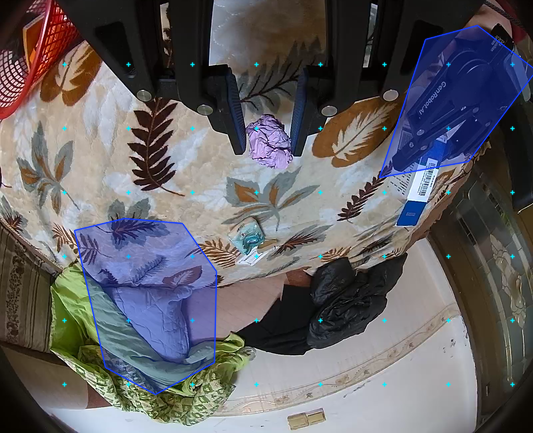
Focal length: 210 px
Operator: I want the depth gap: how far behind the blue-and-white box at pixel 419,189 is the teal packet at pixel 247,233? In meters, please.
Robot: 0.185
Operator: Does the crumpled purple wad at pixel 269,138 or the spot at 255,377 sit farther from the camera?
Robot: spot at 255,377
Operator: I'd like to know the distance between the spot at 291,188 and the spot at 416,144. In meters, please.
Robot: 0.210
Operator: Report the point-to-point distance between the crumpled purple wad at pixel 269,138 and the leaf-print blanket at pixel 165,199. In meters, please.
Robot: 0.224
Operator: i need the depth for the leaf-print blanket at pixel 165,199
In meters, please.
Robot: 0.276
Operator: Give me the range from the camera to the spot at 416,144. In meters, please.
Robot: 0.140
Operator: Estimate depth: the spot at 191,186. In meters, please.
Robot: 0.270
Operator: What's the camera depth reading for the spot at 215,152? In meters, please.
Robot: 0.235
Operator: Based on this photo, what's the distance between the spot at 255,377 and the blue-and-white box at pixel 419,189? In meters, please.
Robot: 0.999
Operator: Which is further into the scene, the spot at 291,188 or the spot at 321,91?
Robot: spot at 291,188
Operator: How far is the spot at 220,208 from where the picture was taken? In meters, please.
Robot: 0.324
